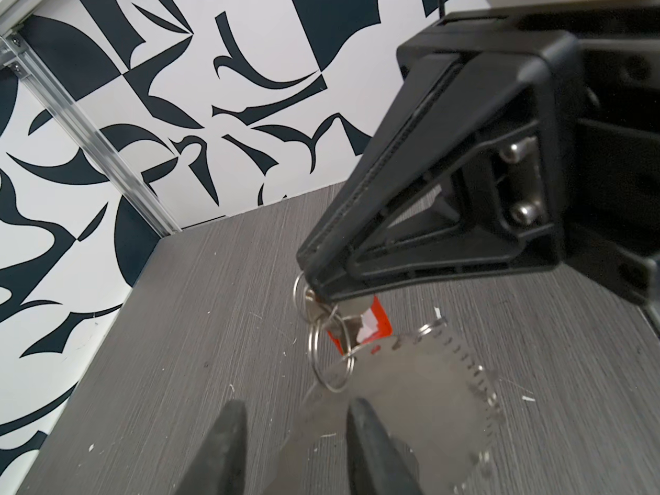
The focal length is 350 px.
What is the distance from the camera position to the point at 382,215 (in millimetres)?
105

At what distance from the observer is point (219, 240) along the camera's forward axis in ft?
2.110

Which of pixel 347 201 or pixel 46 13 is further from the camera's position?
pixel 46 13

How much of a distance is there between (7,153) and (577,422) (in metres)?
0.783

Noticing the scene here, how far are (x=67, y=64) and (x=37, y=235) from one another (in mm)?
292

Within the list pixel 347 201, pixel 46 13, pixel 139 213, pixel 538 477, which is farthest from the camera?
pixel 139 213

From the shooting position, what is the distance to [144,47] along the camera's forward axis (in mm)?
538

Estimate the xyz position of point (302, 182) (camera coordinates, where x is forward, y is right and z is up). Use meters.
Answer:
(0.704, -0.058, 0.126)

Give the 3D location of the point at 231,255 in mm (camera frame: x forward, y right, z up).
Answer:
(592, -173, -11)

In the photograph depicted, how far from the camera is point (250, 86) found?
57.7 centimetres

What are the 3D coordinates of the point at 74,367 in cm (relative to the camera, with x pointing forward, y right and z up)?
(55.0, -42.6, -18.7)

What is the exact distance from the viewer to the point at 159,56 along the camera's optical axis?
547mm

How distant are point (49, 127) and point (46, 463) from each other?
0.516m

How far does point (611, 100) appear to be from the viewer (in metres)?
0.093

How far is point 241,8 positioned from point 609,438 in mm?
608

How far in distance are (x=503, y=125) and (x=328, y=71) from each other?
1.722ft

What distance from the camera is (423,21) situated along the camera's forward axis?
50.4 centimetres

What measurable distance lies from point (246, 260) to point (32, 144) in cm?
42.6

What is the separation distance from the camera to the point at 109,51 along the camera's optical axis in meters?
0.544

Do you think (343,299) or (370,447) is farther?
(343,299)

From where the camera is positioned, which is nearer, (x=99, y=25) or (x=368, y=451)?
(x=368, y=451)

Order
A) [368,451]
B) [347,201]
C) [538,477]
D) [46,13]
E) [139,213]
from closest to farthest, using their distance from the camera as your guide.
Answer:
[368,451] < [347,201] < [538,477] < [46,13] < [139,213]

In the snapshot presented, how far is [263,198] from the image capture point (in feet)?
2.417
